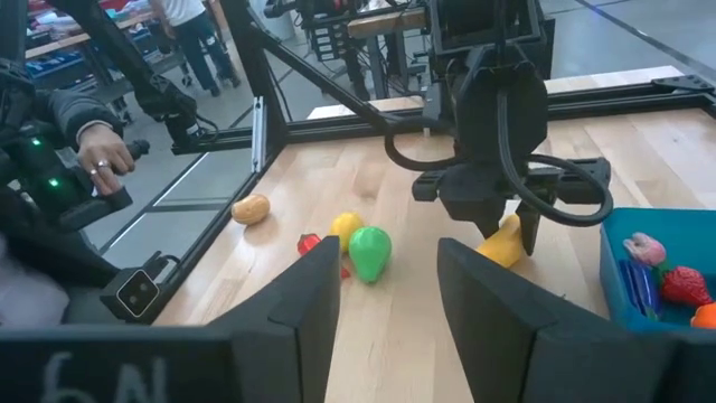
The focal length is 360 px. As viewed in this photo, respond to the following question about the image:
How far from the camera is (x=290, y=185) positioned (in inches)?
24.77

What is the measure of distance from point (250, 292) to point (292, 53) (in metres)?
0.443

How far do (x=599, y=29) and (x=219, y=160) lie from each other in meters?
3.642

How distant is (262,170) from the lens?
693 millimetres

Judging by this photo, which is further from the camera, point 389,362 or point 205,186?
point 205,186

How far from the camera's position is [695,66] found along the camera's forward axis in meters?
2.399

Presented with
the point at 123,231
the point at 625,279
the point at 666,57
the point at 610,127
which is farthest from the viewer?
the point at 666,57

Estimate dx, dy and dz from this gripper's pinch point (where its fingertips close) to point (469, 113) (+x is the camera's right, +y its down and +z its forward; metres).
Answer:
(0.070, -0.080, 0.150)

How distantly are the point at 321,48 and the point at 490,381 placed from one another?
2206mm

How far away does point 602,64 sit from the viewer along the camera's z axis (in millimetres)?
2696

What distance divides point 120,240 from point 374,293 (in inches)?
93.25

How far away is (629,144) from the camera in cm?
51.2

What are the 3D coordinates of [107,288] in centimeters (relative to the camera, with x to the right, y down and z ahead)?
(-28.2, 10.0, 40.5)

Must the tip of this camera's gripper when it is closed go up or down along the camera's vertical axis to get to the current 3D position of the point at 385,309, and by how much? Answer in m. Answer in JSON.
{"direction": "down", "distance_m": 0.095}

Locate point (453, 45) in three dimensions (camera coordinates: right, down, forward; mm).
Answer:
(81, -131, 306)

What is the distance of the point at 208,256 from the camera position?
1.674ft

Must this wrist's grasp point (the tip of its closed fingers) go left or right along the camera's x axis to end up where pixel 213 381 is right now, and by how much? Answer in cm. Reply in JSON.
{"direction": "left", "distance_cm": 2.4}

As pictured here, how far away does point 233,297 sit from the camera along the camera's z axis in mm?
435

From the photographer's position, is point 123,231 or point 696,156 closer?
point 696,156

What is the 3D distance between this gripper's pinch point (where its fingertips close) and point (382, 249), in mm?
293

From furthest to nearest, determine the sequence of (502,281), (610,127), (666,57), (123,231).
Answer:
1. (666,57)
2. (123,231)
3. (610,127)
4. (502,281)

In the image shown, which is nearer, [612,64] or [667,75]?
[667,75]

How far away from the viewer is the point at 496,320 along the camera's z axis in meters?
0.072

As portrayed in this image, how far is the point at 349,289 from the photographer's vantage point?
408mm

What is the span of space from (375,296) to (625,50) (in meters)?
3.421

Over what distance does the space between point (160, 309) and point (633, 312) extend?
476 millimetres

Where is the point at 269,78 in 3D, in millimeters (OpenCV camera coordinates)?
(-170, -232, 693)
